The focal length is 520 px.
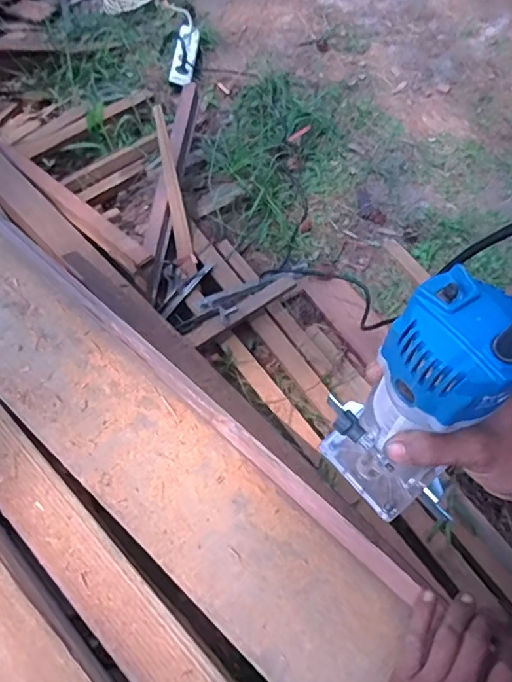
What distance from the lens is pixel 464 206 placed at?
1.161 m

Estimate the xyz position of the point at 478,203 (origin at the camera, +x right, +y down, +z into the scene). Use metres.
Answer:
(0.495, -0.304, 1.161)

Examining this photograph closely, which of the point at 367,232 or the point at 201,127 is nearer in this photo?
the point at 367,232

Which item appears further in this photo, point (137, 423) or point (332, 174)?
point (332, 174)

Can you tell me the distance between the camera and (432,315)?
29.3cm

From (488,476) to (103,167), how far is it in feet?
3.545

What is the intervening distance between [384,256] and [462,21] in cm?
85.8

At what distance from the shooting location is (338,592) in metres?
0.504

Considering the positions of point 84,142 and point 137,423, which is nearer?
point 137,423

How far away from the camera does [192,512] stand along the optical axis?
0.534 m

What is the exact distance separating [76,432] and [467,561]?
0.596m

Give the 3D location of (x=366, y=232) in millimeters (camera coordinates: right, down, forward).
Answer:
(243, -239, 1145)

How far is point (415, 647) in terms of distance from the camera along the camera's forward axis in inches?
17.01

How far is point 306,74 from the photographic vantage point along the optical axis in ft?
4.563

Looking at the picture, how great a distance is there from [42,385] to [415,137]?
106.5cm

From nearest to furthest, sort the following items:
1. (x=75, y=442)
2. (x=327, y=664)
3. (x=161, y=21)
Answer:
1. (x=327, y=664)
2. (x=75, y=442)
3. (x=161, y=21)

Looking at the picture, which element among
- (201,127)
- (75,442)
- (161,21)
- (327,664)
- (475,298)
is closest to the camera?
(475,298)

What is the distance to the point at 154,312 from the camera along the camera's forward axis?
0.883 metres

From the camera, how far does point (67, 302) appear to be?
2.072 ft

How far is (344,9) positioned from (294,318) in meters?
1.061

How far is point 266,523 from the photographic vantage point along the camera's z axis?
0.530m

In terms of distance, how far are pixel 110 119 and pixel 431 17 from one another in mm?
956

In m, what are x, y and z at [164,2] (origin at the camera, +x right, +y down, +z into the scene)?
(-0.274, -1.009, 1.561)
